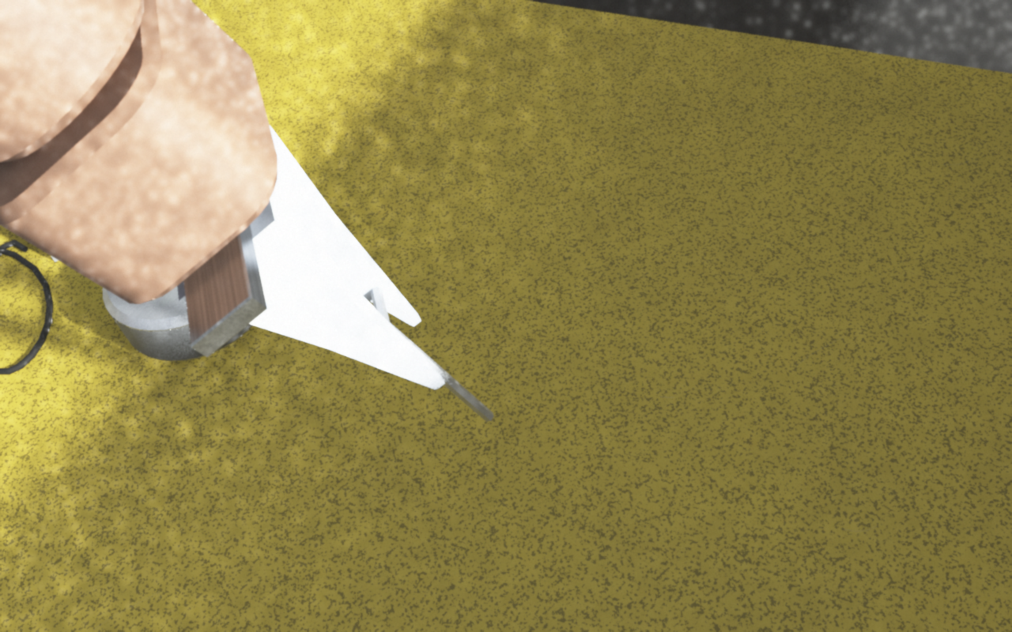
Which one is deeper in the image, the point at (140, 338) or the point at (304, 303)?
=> The point at (140, 338).
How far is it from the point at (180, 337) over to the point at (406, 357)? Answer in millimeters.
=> 232 millimetres.
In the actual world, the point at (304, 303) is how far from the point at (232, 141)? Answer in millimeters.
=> 59 millimetres.
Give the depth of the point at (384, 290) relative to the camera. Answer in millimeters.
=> 335 millimetres.
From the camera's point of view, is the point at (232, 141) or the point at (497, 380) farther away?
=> The point at (497, 380).
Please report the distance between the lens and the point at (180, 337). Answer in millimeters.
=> 491 millimetres.
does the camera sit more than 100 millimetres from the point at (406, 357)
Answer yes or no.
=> Yes.
